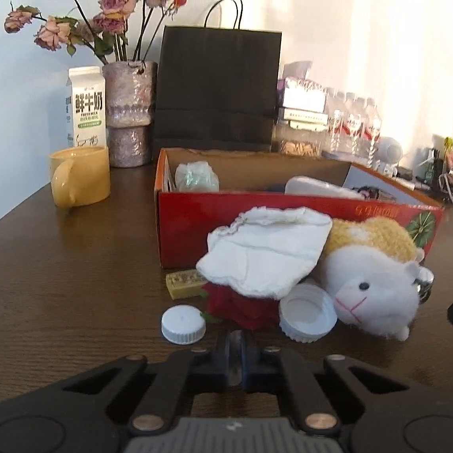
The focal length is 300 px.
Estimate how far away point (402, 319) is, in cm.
16.2
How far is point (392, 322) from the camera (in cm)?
16.3
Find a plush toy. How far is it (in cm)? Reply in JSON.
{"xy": [370, 268], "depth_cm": 17.8}
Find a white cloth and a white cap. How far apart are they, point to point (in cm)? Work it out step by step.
White cloth: at (260, 255), depth ~ 19.3 cm
White cap: at (183, 325), depth ~ 18.6 cm
Difference across the image ~ 6.7 cm
Depth difference = 19.3 - 18.6 = 0.7 cm
Straight-line distance = sqrt(difference across the image**2 + depth difference**2) = sqrt(6.7**2 + 0.7**2) = 6.7 cm
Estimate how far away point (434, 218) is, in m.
0.295
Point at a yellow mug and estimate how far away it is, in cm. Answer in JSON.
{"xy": [80, 170], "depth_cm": 35.7}
